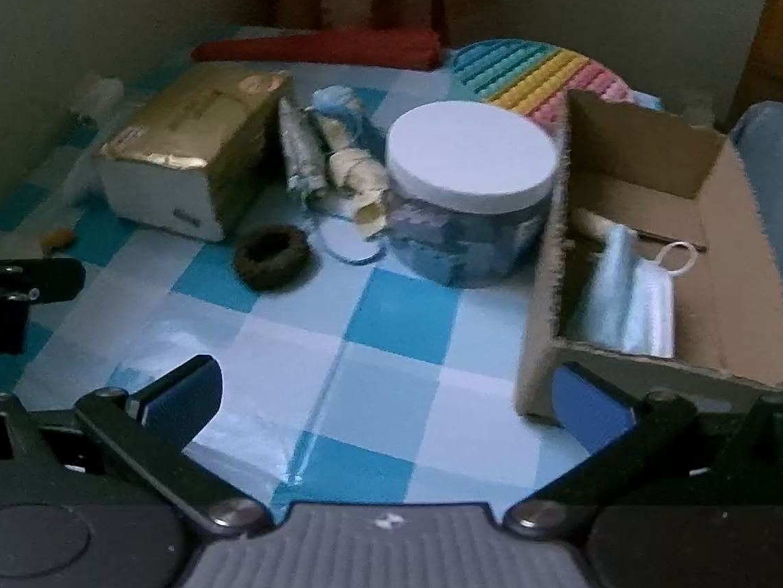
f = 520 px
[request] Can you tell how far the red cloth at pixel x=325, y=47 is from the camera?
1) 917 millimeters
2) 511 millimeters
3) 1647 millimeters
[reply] 2) 511 millimeters
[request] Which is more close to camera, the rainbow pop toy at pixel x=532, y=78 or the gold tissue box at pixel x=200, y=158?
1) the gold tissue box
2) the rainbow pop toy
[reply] 1) the gold tissue box
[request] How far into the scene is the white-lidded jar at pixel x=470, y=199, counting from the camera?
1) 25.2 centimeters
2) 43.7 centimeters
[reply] 1) 25.2 centimeters
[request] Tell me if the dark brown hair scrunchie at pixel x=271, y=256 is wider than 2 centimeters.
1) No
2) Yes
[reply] 2) Yes
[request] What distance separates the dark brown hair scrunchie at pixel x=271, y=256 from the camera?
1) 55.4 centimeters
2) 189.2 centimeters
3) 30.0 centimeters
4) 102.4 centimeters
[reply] 3) 30.0 centimeters
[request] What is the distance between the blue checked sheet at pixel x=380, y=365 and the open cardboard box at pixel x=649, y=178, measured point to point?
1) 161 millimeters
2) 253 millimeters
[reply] 2) 253 millimeters
